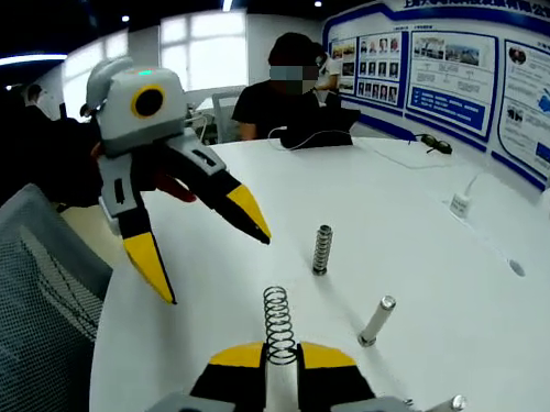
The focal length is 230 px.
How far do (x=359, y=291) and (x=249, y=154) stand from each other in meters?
0.474

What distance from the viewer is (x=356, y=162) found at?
557mm

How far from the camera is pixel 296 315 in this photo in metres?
0.195

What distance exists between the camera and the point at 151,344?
0.160 m

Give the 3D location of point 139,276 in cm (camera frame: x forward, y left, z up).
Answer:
(23.3, 16.3, -7.9)

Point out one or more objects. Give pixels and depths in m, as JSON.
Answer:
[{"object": "fitted spring", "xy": [322, 251], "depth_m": 0.224}]

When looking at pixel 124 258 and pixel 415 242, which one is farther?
pixel 415 242

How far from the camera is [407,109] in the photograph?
2.319 metres

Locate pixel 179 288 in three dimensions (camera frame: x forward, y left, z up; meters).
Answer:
(0.221, 0.102, -0.085)

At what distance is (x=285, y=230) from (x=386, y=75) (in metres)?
3.195

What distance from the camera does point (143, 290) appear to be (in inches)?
8.47

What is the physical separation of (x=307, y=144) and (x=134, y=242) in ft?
1.931

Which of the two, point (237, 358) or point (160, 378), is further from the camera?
point (160, 378)

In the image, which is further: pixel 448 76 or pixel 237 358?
pixel 448 76

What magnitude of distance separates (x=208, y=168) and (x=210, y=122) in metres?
2.193

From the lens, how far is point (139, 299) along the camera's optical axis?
204 millimetres

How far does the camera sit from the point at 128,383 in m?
0.122

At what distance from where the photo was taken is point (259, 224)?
0.170m
